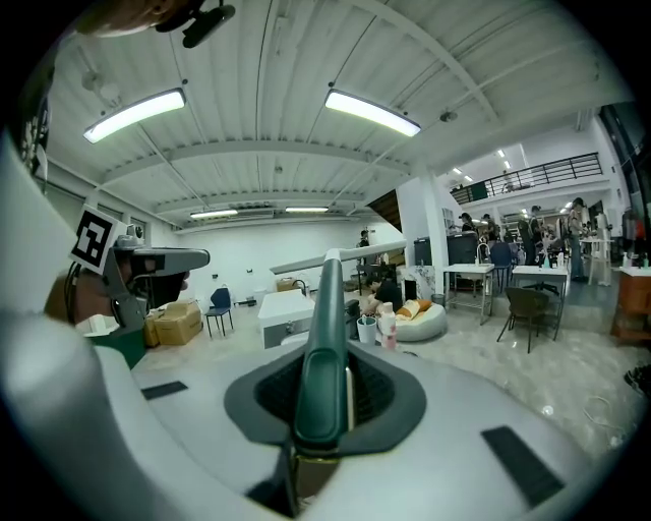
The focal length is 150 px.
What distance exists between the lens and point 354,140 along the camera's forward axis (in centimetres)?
203.3

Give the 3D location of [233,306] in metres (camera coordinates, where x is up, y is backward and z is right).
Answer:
(-1.375, -4.322, -2.955)

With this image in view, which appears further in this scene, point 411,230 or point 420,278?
point 411,230

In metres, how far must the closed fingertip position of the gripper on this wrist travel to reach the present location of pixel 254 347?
2.589

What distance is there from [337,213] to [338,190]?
55.80 inches

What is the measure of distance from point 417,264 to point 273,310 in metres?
3.056

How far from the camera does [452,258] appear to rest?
2.422 meters

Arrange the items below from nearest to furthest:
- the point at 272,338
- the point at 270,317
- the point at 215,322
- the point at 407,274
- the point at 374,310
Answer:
the point at 272,338, the point at 270,317, the point at 374,310, the point at 407,274, the point at 215,322

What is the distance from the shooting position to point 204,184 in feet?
8.047

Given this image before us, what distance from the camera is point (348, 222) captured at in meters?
5.749

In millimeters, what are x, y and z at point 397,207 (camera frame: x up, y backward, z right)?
(1679, -4225, 2089)

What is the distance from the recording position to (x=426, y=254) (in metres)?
2.876

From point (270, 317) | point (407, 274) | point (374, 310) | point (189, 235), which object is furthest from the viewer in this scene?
point (189, 235)

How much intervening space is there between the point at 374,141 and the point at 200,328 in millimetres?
4797

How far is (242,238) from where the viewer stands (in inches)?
180.26

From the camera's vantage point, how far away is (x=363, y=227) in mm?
5970

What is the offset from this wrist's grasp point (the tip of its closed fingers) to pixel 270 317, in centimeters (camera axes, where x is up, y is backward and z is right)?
(-60.9, -163.1, -68.3)

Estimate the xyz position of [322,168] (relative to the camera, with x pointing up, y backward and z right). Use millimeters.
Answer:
(1890, -2785, -87)

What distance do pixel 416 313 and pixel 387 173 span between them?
311.8 centimetres

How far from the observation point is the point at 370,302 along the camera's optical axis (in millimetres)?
2294

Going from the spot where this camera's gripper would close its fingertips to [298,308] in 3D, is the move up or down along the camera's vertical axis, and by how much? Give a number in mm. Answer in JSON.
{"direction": "down", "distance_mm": 548}

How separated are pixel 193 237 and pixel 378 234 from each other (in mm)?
6717

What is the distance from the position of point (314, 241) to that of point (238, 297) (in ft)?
10.398

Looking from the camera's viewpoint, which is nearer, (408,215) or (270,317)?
(270,317)

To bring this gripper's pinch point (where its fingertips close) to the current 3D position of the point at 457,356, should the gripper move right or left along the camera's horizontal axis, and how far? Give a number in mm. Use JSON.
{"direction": "right", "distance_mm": 1413}

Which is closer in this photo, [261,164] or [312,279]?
[261,164]

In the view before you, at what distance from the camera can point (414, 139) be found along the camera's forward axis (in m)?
1.945
